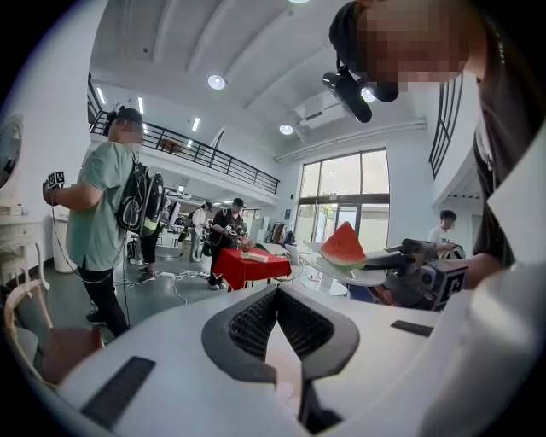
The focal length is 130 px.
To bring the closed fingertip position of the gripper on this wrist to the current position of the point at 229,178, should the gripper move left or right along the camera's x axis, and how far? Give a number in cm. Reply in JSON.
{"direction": "left", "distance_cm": 171.7}

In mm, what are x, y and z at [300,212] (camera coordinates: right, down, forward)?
(1132, -333, 5563)

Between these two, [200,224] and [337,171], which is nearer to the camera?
[200,224]

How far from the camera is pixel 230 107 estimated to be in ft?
14.46

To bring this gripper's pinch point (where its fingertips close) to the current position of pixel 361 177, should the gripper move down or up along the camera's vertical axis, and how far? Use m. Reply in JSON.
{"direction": "up", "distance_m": 1.584}

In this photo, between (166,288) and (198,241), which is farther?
(198,241)

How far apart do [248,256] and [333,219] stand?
3994mm

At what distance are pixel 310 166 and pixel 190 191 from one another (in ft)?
19.38

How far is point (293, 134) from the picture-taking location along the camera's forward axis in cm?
573.0

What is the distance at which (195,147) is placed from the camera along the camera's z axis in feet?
12.74

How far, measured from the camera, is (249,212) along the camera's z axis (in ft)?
25.44

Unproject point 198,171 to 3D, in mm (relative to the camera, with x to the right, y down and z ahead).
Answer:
(-2568, -1665, 3815)

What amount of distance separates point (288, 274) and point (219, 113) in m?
6.37

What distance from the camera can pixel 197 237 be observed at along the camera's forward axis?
2.93m

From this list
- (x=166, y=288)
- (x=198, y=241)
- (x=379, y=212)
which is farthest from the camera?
(x=379, y=212)

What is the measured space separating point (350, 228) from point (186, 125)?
26.325 ft

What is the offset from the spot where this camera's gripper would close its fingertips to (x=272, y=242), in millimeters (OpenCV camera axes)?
(-101, 872, 5181)

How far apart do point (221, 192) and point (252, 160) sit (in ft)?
6.64

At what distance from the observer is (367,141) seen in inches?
142.97

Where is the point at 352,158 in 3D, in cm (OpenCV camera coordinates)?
(300.3, -240.6, 425.7)

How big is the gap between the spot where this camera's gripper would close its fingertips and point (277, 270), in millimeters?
1579

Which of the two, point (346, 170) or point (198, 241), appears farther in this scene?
point (346, 170)

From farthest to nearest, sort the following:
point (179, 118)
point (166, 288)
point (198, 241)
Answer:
point (179, 118)
point (198, 241)
point (166, 288)

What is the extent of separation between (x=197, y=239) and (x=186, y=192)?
13.579ft

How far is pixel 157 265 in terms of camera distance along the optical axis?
199.9cm

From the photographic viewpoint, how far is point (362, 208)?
12.538 feet

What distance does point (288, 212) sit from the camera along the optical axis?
5669 mm
